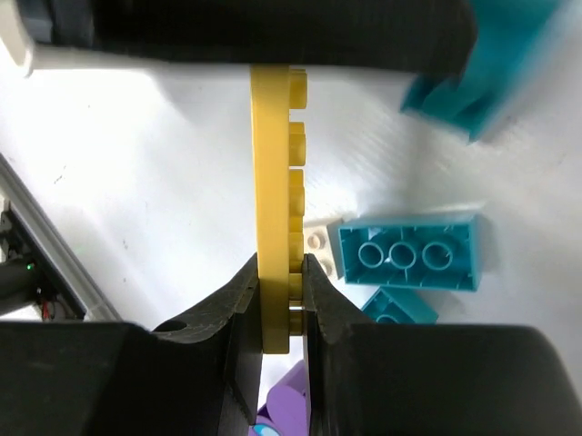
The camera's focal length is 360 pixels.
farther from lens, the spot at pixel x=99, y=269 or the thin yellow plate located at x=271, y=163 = The spot at pixel x=99, y=269.
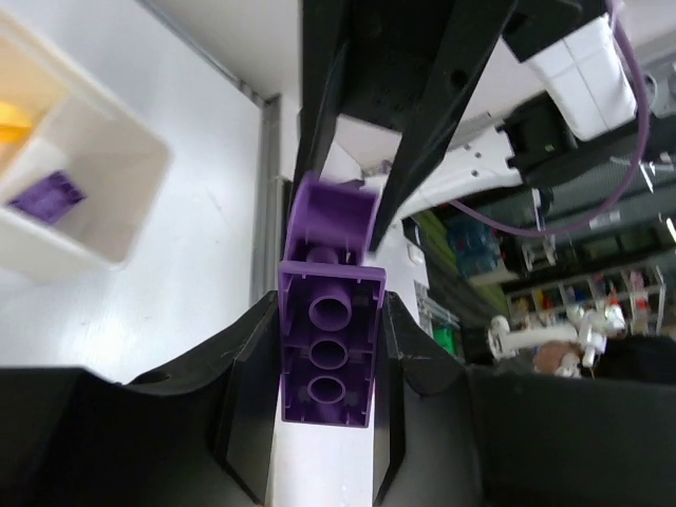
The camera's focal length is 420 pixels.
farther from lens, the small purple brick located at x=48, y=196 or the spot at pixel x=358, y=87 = The small purple brick located at x=48, y=196.
